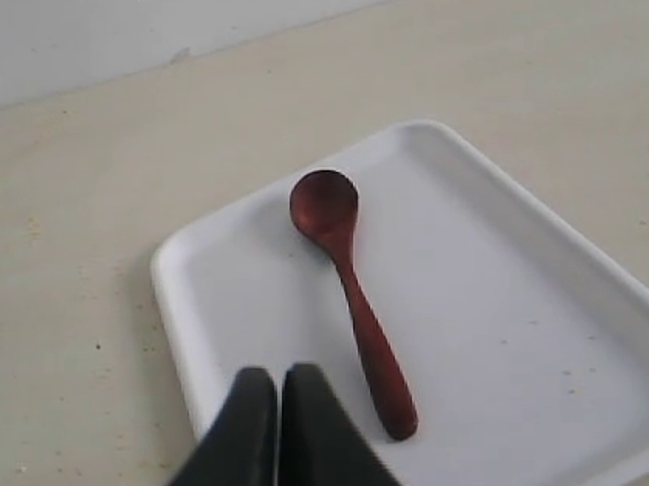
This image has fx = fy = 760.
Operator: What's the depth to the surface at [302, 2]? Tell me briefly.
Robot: 0.659 m from the camera.
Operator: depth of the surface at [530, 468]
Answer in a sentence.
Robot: The surface at [530, 468] sits about 0.299 m away.
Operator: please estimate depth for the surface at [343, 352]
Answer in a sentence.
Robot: I'd estimate 0.368 m.
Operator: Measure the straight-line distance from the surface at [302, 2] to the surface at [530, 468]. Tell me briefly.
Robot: Straight line: 0.475 m.
